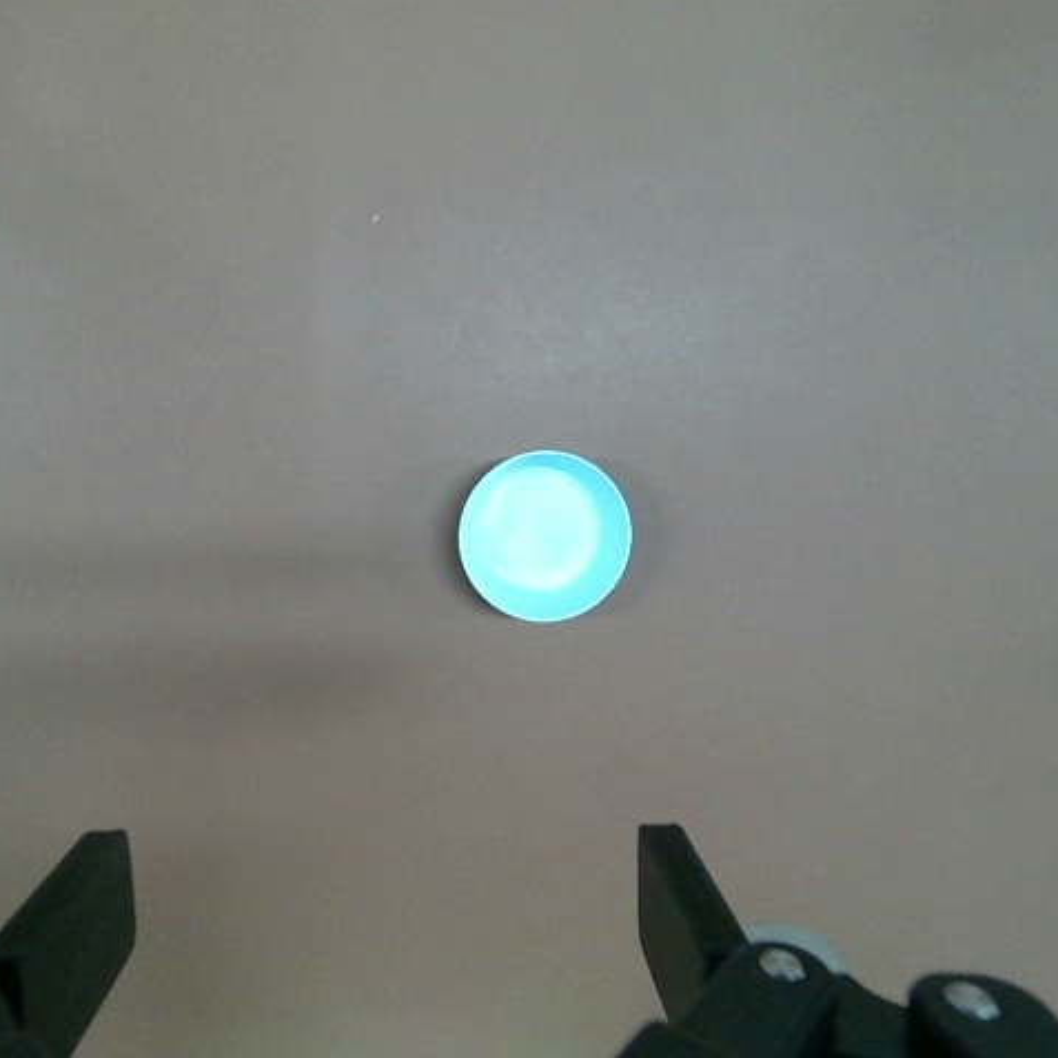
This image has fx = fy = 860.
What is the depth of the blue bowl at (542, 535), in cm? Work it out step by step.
True size ≈ 12.3 cm
Edge pixels: (545, 451), (545, 622)
Apparent size = 622 − 451 = 171 px
Depth = focal length × true size ÷ apparent size = 860 × 12.3 ÷ 171 = 61.9 cm
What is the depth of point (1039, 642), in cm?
65.8
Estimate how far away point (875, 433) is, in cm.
63.6
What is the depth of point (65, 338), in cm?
61.9
